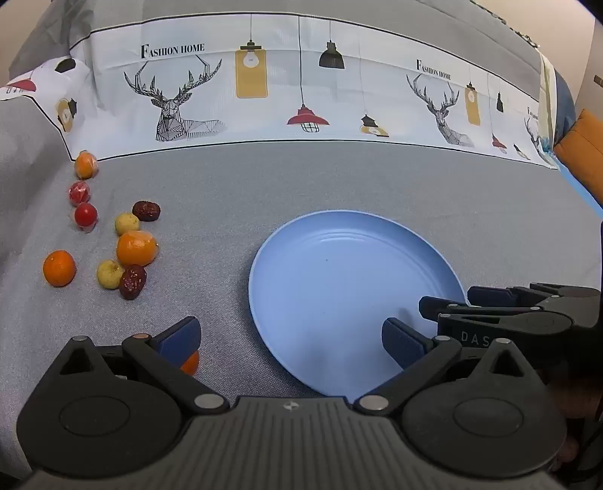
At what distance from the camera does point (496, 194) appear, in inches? Around 17.4 in
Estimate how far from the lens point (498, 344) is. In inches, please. Around 3.0 in
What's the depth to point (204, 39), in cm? Around 41.1 cm
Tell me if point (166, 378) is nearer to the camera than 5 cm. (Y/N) N
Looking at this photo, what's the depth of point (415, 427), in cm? Around 4.8 cm
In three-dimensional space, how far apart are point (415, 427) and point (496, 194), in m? Around 0.563 m
